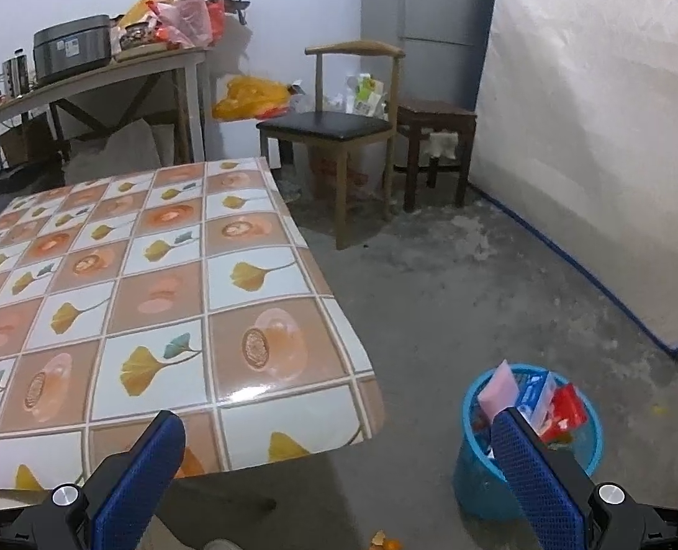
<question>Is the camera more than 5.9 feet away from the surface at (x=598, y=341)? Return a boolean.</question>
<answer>False</answer>
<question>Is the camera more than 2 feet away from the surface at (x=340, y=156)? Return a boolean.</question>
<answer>True</answer>
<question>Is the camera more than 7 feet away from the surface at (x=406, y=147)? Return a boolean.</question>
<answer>False</answer>
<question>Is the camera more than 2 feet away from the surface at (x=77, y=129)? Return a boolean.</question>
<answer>True</answer>
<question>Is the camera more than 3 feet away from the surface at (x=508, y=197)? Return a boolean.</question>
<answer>True</answer>
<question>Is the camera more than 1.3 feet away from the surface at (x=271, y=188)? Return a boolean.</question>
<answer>True</answer>
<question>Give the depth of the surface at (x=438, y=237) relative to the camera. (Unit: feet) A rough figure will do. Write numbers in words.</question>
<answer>Five feet.</answer>
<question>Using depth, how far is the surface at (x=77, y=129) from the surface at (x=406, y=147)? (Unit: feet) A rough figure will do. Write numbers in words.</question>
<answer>Six feet.</answer>
